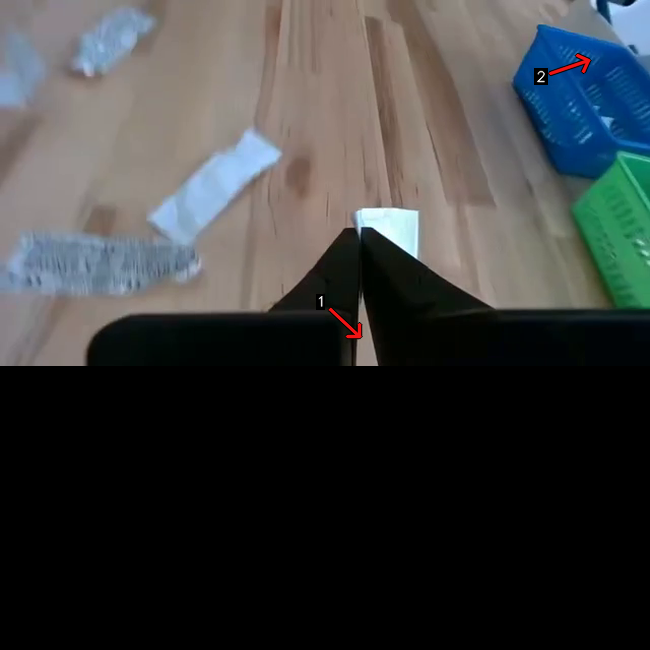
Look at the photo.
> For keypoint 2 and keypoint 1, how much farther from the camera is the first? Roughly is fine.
174 millimetres.
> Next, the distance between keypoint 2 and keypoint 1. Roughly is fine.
377 millimetres.
